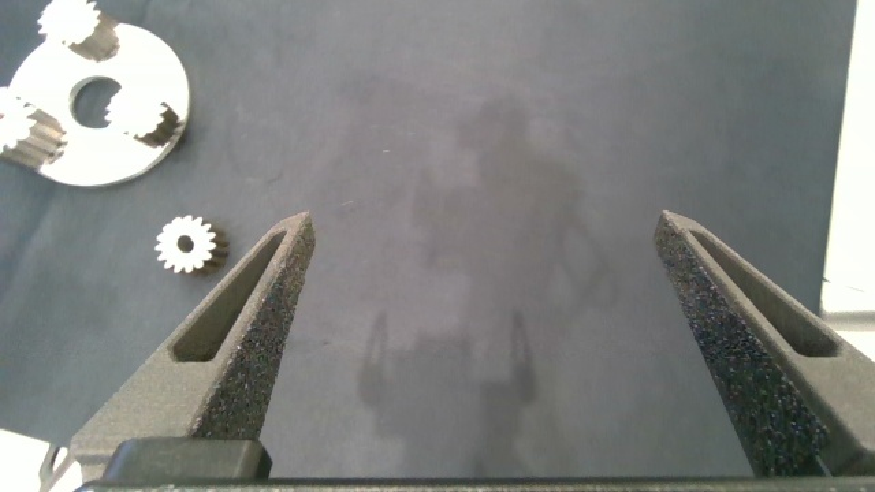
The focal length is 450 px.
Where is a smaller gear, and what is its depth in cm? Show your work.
Pixel: (193, 245)
Opposite edges: (192, 216), (192, 272)
Apparent size = 272 − 216 = 56 px
Actual size ≈ 4.1 cm
Distance = focal length × actual size / apparent size = 450 × 4.1 / 56 = 32.9 cm
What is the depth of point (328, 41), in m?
0.379
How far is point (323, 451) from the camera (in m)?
0.327
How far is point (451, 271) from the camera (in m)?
0.352
